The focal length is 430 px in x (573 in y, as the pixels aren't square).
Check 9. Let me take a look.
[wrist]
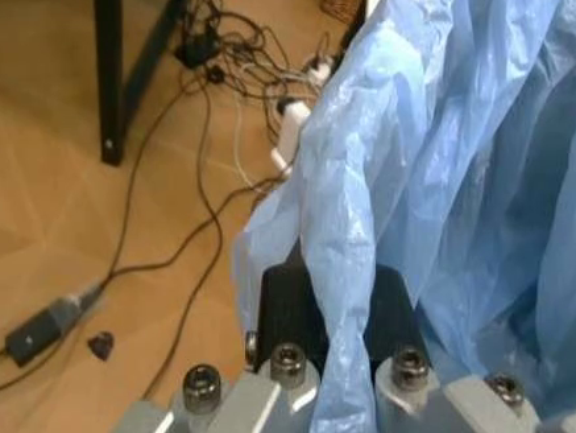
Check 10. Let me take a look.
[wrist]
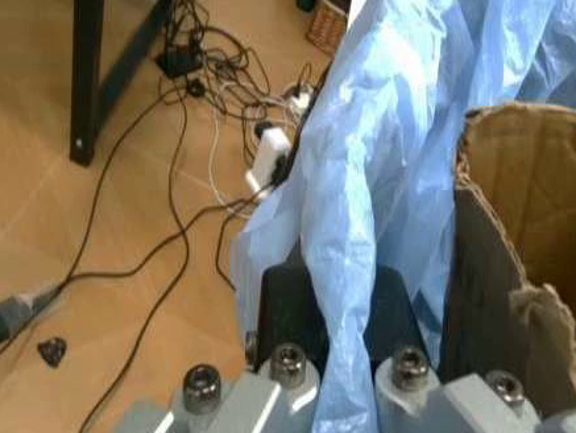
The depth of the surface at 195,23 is 5.9 ft.
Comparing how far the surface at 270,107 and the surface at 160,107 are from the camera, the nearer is the surface at 160,107.
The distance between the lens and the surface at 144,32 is 5.0 ft.
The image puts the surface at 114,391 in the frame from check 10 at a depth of 2.9 ft.
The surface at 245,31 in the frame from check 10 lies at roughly 6.5 ft from the camera.
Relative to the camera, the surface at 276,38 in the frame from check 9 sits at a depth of 6.1 ft.
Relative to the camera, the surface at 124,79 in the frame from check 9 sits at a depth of 4.8 ft.
